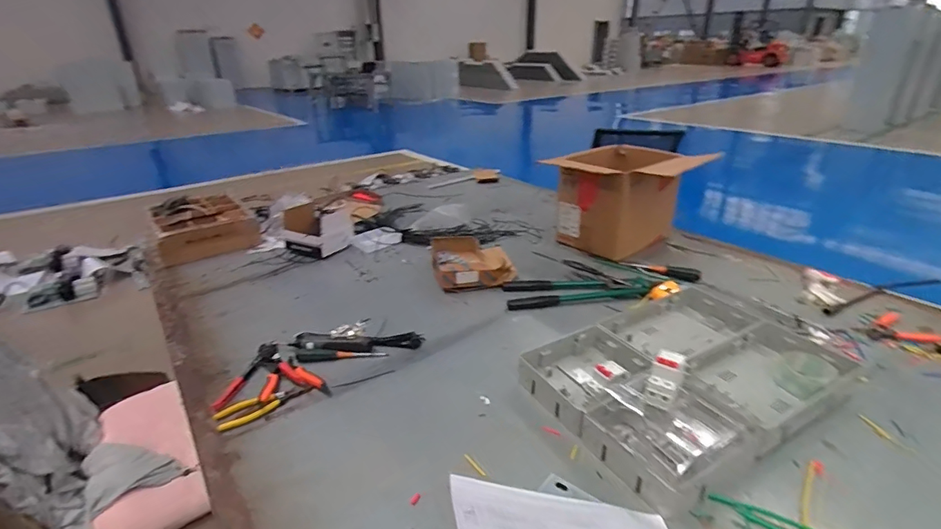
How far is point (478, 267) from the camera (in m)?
1.274
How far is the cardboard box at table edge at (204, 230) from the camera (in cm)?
148.2
